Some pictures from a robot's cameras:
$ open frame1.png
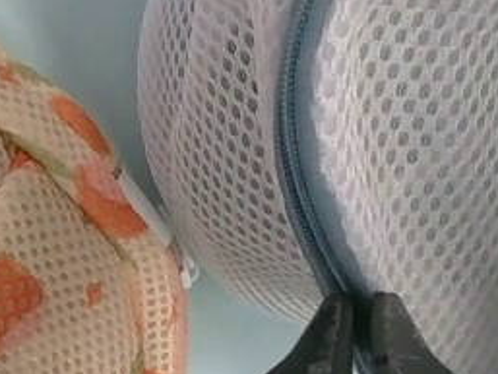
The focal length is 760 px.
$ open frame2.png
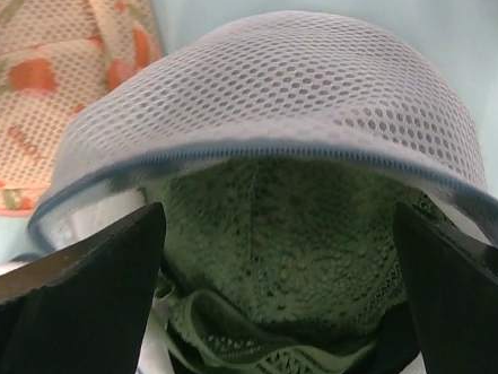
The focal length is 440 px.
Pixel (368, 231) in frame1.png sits 141 mm from the camera.
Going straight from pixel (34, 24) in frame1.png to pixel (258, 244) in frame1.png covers 96 mm.
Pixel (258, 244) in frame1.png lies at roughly 169 mm from the camera.
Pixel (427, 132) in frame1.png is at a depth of 144 mm.
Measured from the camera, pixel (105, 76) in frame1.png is 229 mm away.
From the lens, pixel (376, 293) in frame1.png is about 142 mm away.
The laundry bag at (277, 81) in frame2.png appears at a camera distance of 125 mm.
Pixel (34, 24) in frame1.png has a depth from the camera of 219 mm.
